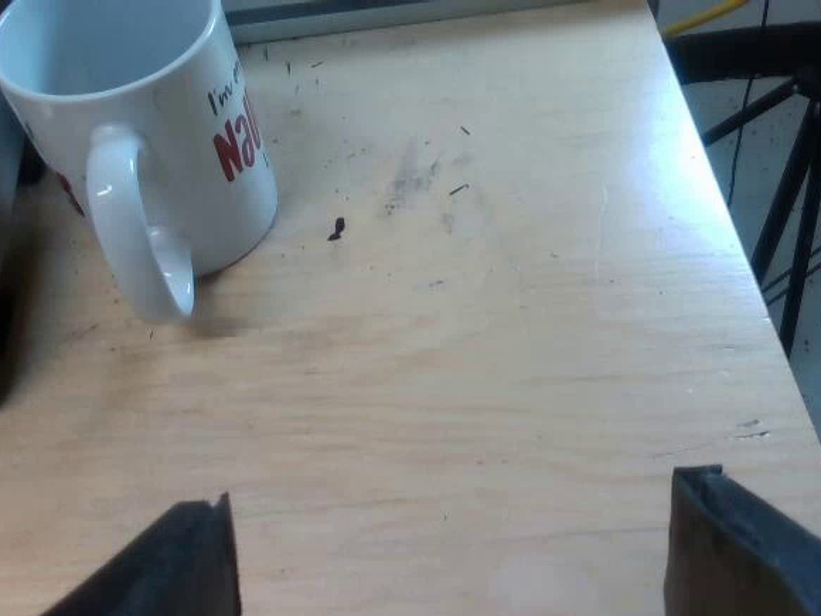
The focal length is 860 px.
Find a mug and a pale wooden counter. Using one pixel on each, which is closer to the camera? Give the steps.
Mug: at (121, 128), depth ≈ 29.2 cm
Pale wooden counter: at (474, 354), depth ≈ 32.8 cm
Depths: 29.2 < 32.8
Answer: mug
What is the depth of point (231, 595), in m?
0.110
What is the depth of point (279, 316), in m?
0.345
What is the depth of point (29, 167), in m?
0.397
